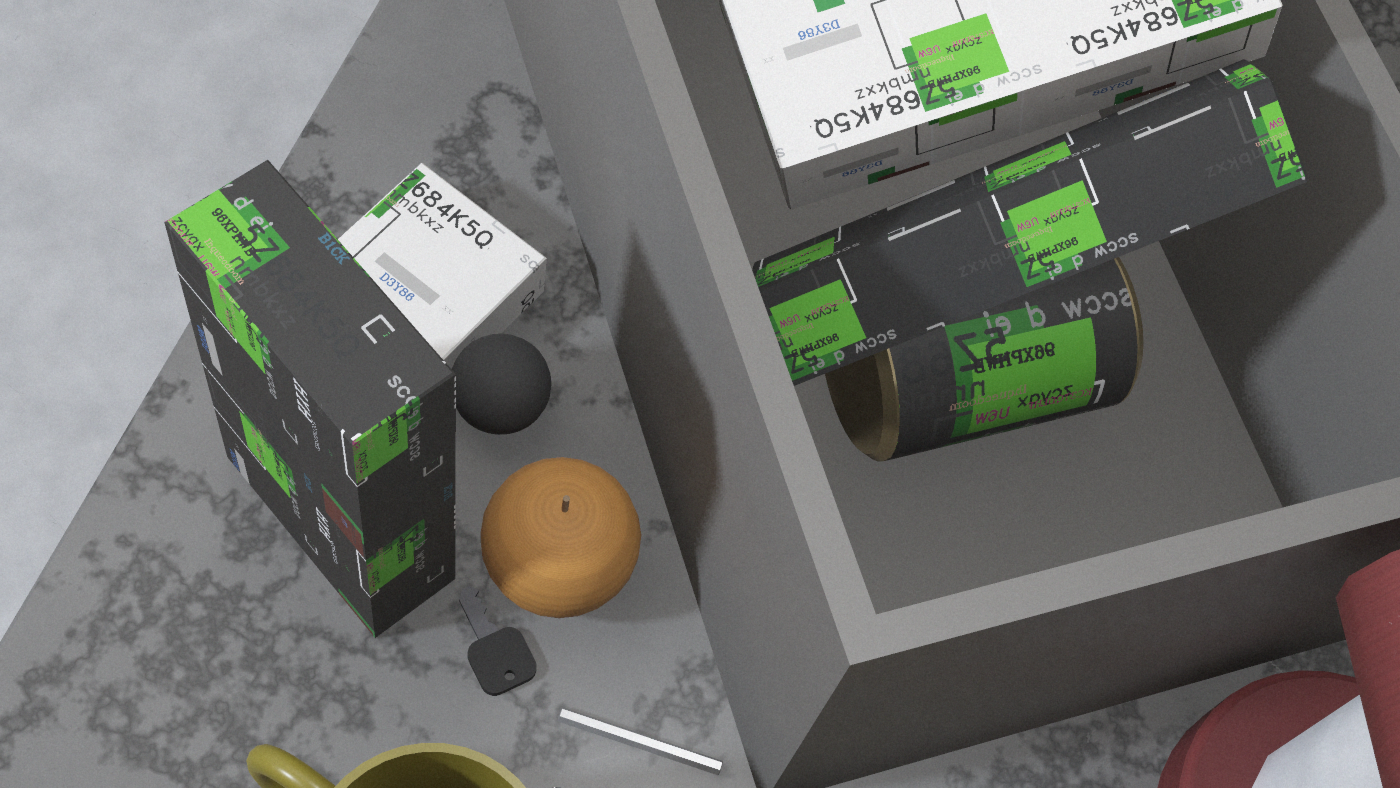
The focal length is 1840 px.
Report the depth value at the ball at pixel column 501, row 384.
About 70 cm.
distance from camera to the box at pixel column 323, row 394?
About 54 cm.
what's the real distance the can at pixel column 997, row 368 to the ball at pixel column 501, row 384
About 19 cm.
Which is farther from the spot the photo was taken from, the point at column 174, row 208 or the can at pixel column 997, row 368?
The point at column 174, row 208.
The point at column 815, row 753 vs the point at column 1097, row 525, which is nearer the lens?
The point at column 815, row 753.
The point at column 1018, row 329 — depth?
About 70 cm.
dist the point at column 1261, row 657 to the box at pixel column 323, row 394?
About 39 cm.
